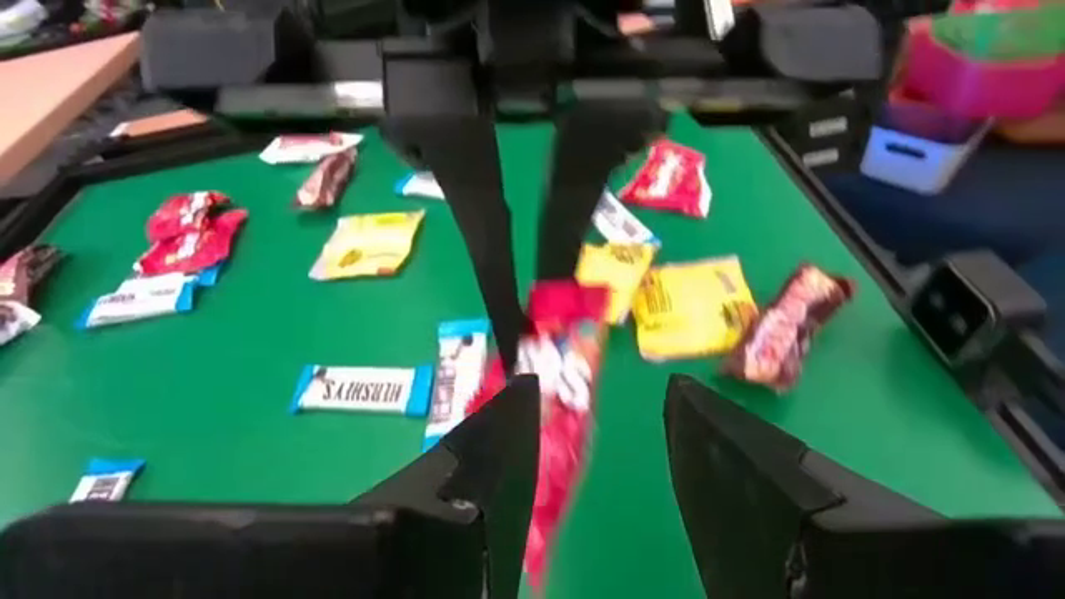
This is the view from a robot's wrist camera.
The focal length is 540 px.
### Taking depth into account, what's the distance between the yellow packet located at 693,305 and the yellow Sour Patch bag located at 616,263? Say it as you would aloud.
Sixty millimetres.

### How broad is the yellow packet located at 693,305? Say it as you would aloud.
Seventy-four millimetres.

